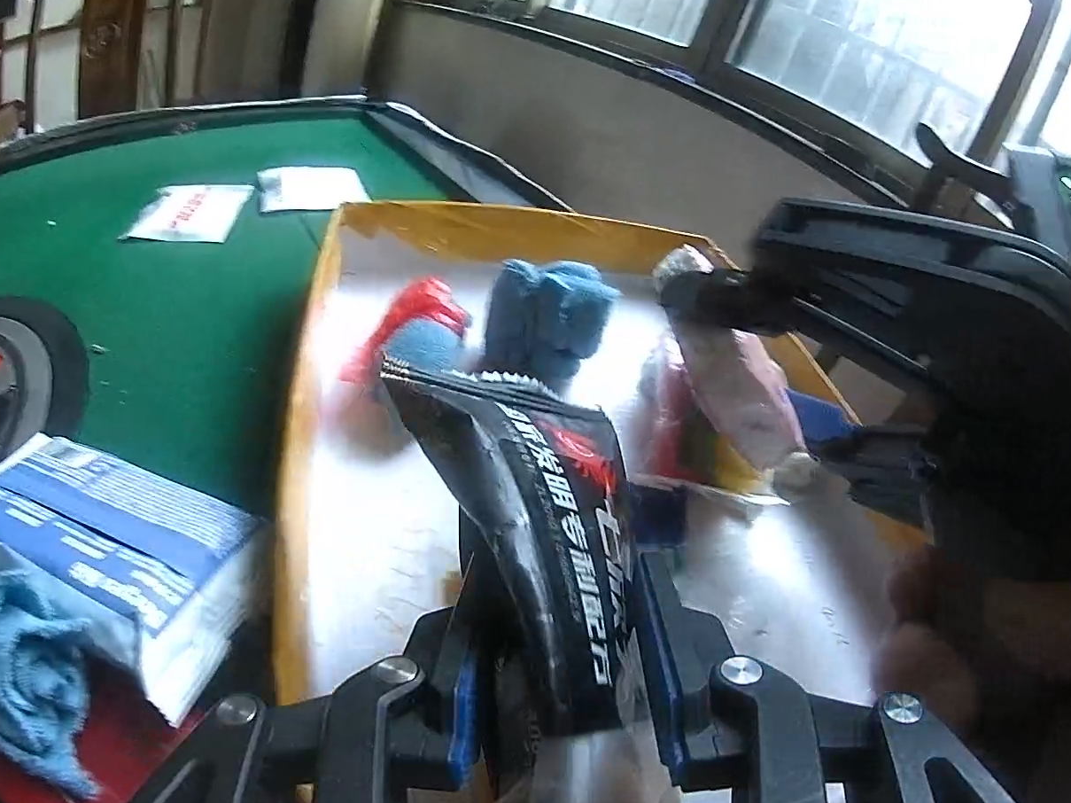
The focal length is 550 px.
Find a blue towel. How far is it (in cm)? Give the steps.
Pixel: (546, 320)
Opposite edges: (489, 303), (601, 334)
Size in pixels = √((601 - 489)² + (334 - 303)²) = 116 px
Real size ≈ 5.3 cm
Depth = focal length × real size / size in pixels = 550 × 5.3 / 116 = 25.1 cm
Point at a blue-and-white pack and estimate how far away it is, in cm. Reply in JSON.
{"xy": [152, 560], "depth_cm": 11.5}
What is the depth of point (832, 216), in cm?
11.8
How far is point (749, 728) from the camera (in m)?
0.068
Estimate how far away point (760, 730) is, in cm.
6.4
